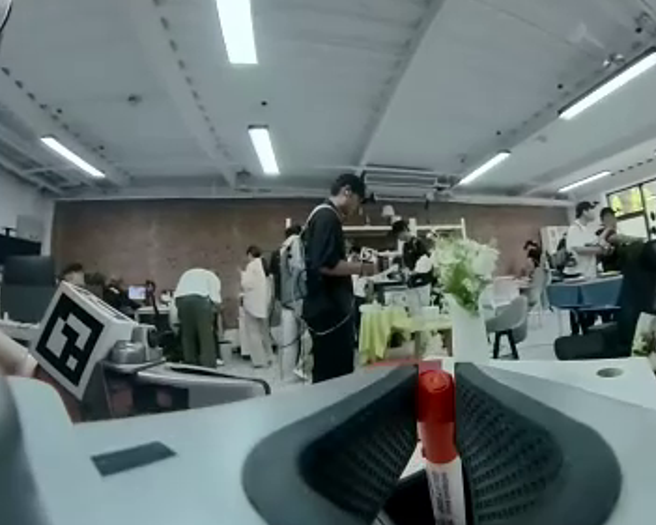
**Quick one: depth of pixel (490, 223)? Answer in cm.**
Roughly 424.7 centimetres

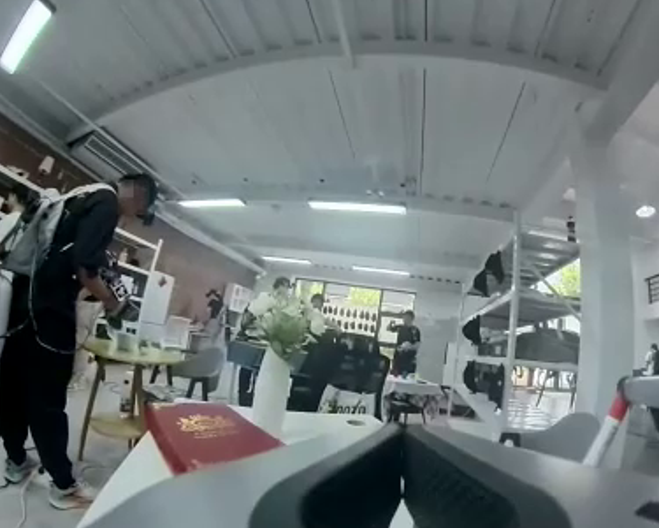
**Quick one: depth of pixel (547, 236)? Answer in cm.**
Roughly 139.3 centimetres

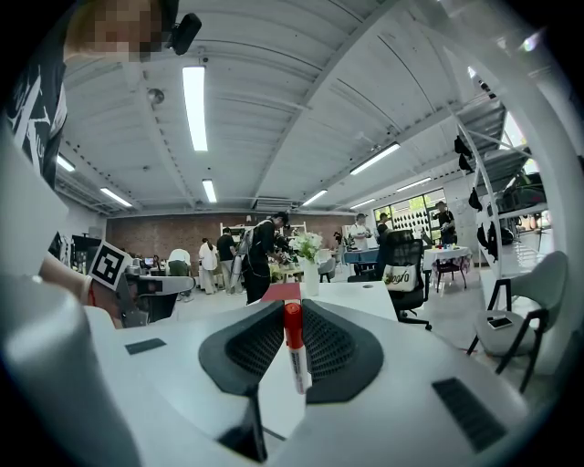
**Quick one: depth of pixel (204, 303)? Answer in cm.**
Roughly 260.8 centimetres

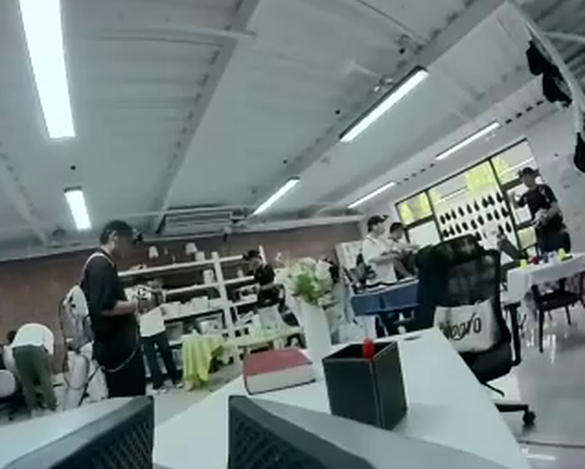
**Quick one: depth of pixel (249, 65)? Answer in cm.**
Roughly 230.7 centimetres

